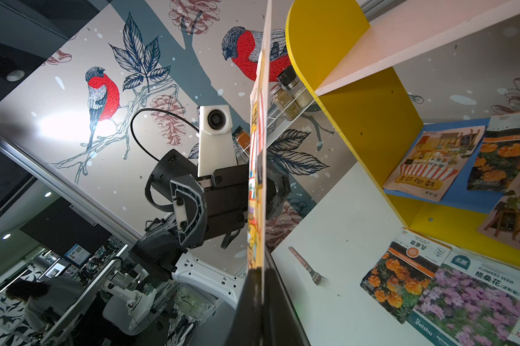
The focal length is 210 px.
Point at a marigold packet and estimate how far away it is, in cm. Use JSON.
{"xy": [399, 276], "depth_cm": 44.8}
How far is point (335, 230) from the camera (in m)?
0.665
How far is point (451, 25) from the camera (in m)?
0.195
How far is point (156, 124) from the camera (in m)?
0.708
